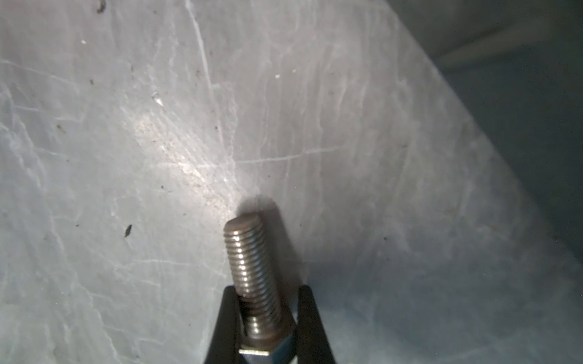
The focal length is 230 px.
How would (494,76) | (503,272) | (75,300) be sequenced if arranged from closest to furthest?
(494,76) → (503,272) → (75,300)

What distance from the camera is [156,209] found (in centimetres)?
9.8

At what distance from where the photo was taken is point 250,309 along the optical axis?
0.281ft

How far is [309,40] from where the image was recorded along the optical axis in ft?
0.252

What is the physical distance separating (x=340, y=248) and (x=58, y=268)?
139mm

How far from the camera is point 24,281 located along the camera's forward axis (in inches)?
4.55

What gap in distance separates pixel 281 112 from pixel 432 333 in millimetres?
103

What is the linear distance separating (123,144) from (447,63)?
0.120 meters

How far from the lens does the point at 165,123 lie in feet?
0.286

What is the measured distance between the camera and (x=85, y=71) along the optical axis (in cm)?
8.3

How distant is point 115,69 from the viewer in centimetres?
8.3

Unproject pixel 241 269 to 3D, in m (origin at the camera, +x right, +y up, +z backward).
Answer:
(-0.018, -0.029, -0.085)

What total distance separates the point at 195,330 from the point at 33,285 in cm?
9.1

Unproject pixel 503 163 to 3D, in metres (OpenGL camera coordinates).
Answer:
(0.070, 0.006, -0.084)

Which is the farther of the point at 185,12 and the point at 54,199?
the point at 54,199

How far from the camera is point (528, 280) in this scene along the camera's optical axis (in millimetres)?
96

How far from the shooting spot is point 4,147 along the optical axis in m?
0.095

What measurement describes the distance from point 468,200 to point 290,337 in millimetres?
74

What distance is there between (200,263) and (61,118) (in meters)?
0.083

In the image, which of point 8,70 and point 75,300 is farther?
point 75,300

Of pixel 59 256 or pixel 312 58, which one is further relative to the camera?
pixel 59 256

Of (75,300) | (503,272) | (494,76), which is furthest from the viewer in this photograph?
(75,300)

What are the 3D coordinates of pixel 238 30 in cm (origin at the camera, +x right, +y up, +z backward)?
(-1.8, 4.9, -7.7)
